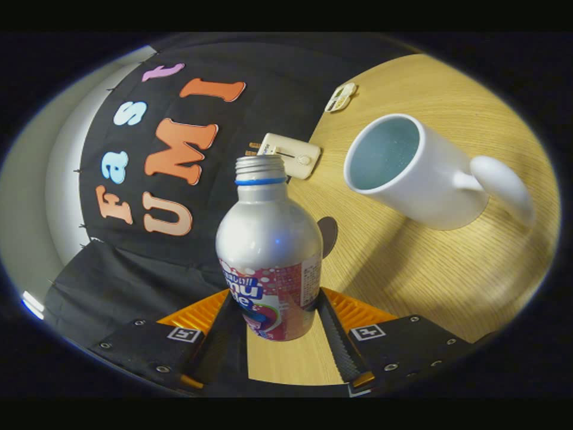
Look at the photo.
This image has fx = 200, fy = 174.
(1) At what distance from the camera does the surface at (x=317, y=97) appear, in centimeters? No need to be exact.
Solution: 70 centimetres
(2) Which of the two, the surface at (x=113, y=251) or the surface at (x=114, y=200), is further from the camera?
Solution: the surface at (x=113, y=251)
(3) What's the camera depth reading for the surface at (x=267, y=253), in centimeters? No need to be exact.
Solution: 10 centimetres
(4) Is distance camera to the surface at (x=424, y=187) smaller than 20 centimetres? (yes/no)
Solution: yes
